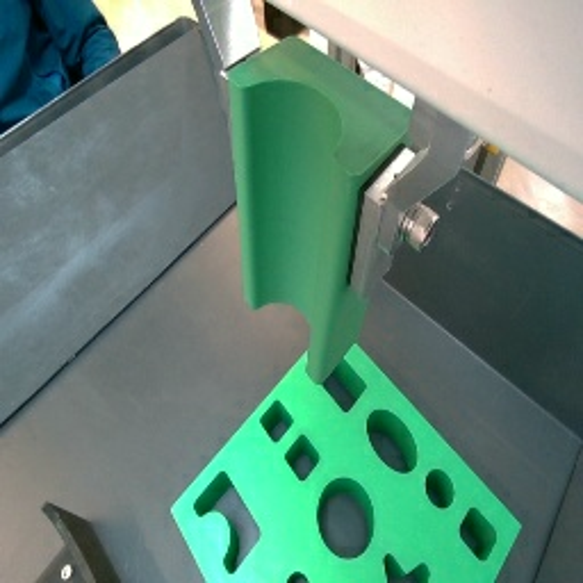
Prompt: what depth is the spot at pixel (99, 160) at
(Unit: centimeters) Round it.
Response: 48 centimeters

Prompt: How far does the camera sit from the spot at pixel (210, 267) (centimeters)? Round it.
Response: 52 centimeters

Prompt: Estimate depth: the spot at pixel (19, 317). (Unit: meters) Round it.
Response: 0.44 meters

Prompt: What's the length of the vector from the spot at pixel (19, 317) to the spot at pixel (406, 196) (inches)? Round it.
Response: 20 inches

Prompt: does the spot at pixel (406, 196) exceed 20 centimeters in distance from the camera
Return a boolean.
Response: false

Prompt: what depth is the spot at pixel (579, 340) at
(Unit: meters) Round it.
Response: 0.34 meters

